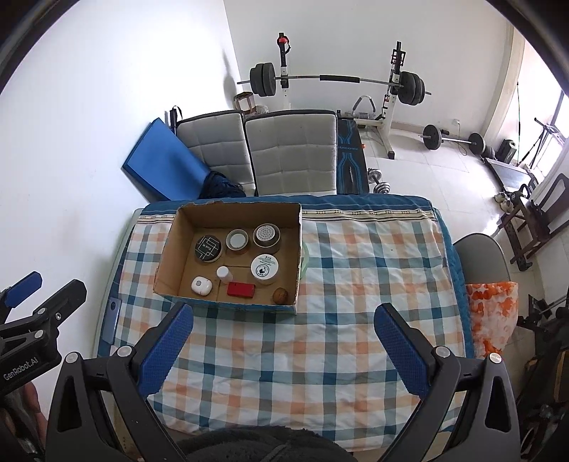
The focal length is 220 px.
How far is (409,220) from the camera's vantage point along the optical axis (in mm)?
559

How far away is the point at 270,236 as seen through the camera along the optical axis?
0.535m

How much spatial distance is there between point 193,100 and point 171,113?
31.0 cm

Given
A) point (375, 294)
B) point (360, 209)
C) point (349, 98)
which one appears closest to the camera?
point (375, 294)

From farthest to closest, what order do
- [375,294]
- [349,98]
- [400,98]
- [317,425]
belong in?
[349,98], [400,98], [375,294], [317,425]

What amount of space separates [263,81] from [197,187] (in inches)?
43.19

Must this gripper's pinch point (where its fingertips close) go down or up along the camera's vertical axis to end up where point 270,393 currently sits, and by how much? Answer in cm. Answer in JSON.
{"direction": "down", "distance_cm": 29.7}

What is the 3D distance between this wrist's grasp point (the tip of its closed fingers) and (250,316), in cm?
39.9

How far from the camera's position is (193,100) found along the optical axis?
107.5 centimetres

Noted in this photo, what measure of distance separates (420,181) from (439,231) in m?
1.422

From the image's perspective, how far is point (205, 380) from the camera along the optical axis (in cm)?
42.4

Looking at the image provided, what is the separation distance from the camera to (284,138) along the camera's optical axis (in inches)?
33.71

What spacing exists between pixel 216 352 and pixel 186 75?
54.93 inches

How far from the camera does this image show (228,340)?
47.0 cm

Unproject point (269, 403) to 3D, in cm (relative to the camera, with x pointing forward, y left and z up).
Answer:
(38.4, 2.9, -35.6)

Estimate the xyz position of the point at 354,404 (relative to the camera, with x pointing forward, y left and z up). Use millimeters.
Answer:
(365, -160, -359)

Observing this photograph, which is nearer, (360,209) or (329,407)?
(329,407)

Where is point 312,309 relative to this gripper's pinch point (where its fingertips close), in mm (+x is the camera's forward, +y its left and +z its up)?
(366, -70, -123)

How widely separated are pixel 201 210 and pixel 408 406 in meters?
0.729

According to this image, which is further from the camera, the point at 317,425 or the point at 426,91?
the point at 426,91

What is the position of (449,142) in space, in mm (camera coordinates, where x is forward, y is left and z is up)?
(1908, -2070, 1224)

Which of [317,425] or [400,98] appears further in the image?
[400,98]

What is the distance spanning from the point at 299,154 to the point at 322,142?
11.7 cm

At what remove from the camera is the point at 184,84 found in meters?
0.938

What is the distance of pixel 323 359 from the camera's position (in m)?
0.431

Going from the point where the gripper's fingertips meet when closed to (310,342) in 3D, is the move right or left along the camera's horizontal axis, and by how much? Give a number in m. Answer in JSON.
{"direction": "right", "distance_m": 0.062}

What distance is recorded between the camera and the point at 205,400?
1.288 feet
